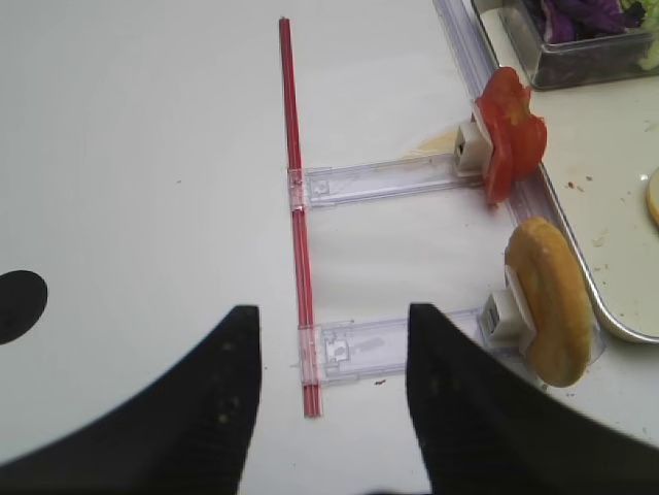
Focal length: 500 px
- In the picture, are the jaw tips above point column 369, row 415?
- Yes.
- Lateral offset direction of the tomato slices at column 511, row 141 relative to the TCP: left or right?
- right
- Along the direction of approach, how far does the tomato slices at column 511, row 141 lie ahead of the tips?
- Something like 25.3 cm.
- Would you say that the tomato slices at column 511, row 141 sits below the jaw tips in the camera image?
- No.
